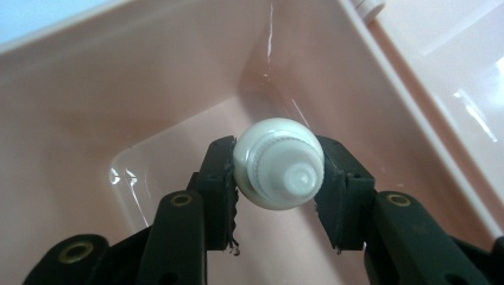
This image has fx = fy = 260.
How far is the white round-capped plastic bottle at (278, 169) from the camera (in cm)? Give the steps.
Real size ≈ 3.0 cm
Edge pixels: (278, 118), (278, 209)
Size in pixels = 209 - 118 = 91 px
Distance from the camera = focal length · real size / size in pixels = 260 · 3.0 / 91 = 8.6 cm
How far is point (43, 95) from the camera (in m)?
0.106
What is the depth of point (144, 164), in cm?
19.9
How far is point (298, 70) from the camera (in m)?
0.147
